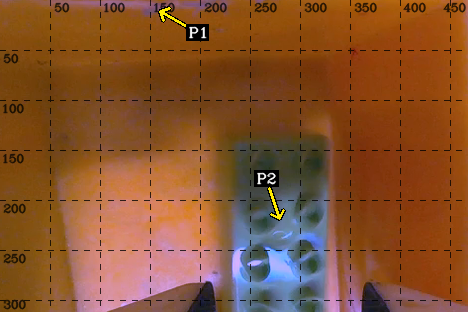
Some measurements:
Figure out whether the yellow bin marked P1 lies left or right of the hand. Left
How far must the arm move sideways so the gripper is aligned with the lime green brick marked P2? 0.3cm to the left
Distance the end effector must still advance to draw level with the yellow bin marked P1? 0.7cm
